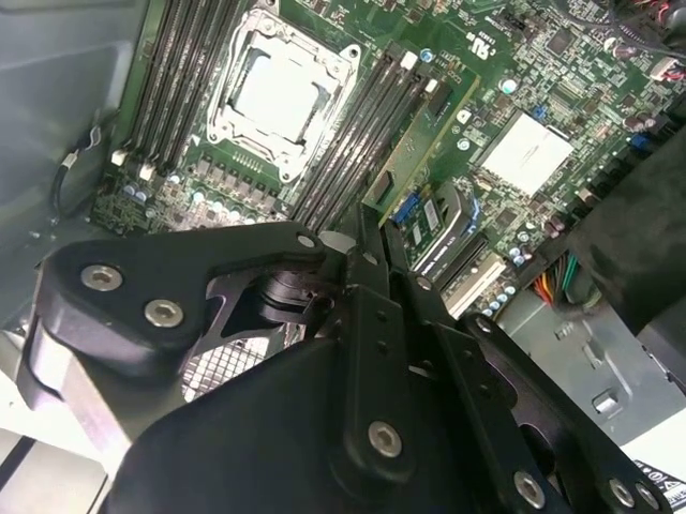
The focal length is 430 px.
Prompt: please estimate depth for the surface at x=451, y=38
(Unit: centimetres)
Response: 25

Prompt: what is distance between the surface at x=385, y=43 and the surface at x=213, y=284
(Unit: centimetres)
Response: 22

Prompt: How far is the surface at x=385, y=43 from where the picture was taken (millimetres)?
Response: 254

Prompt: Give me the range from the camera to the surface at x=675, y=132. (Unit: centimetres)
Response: 26

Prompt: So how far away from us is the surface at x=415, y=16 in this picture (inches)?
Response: 10

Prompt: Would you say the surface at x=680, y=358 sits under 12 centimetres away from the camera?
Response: No

